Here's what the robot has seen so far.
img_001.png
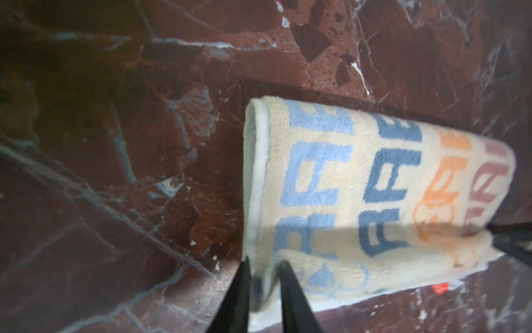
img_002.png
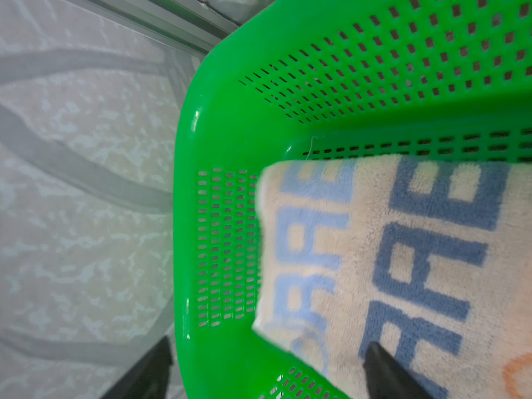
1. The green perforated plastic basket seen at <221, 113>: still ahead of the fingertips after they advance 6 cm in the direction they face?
Yes.
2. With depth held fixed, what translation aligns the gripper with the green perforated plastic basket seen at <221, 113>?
3.2 cm to the left, 7.0 cm up.
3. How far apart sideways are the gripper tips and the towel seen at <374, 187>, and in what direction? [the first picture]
7.4 cm to the right.
